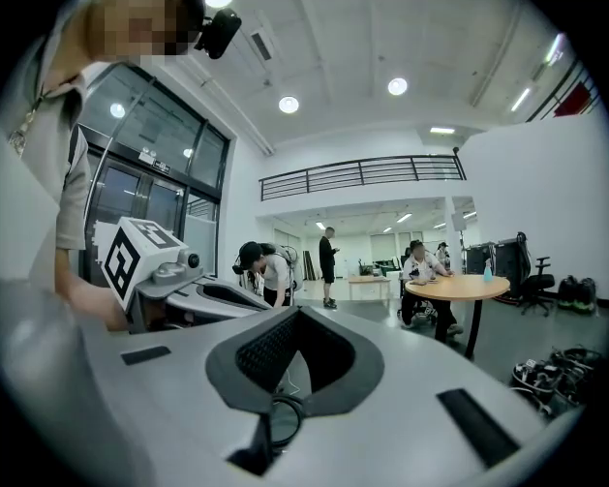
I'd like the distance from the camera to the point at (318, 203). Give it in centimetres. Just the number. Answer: 375.4
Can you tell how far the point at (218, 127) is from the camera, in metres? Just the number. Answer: 2.899
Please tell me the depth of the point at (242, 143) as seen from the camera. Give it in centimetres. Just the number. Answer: 358.4
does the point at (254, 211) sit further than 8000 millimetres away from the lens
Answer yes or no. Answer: no
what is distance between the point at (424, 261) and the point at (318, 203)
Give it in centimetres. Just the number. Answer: 275.6
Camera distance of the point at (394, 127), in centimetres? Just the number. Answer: 340.1
